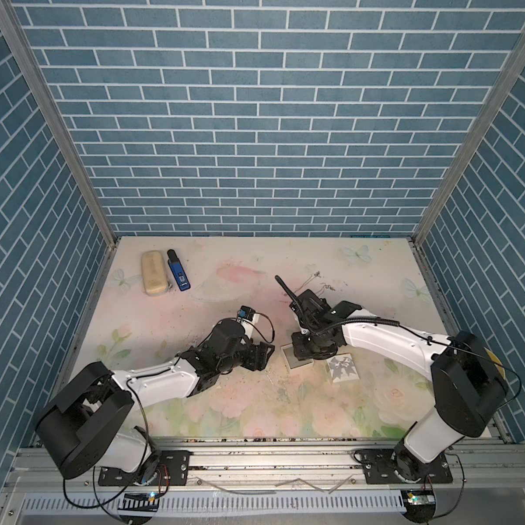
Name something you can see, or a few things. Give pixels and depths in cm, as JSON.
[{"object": "aluminium front rail", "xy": [235, 481], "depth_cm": 74.4}, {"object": "beige zippered pencil case", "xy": [154, 275], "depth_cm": 107.6}]
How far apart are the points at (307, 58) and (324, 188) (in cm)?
40.7
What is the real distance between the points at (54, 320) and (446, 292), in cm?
124.8
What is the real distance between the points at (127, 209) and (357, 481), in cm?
107.9
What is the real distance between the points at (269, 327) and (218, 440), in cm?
33.2
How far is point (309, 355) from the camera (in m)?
0.786
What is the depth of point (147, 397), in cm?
51.5
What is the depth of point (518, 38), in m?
0.771
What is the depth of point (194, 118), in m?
0.917
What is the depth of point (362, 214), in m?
1.198
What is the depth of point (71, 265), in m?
0.998
